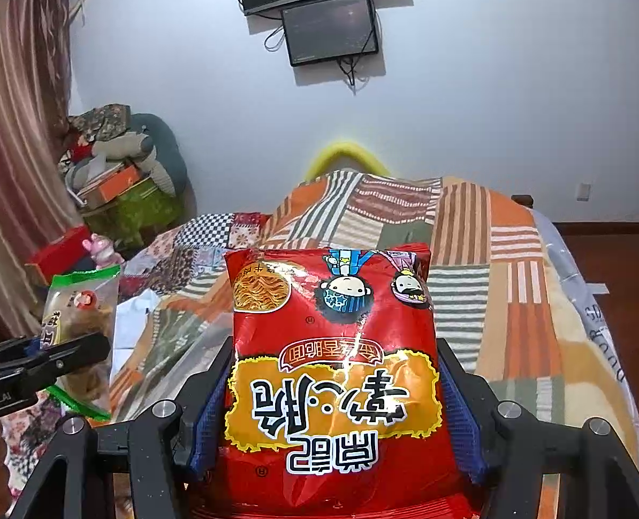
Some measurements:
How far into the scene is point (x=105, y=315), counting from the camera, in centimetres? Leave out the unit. 17.2
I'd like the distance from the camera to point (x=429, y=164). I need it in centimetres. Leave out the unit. 145.2
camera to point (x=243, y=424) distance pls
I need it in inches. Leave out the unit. 3.1
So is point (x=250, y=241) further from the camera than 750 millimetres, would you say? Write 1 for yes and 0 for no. 1
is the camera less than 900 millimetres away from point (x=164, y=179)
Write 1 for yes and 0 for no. 0
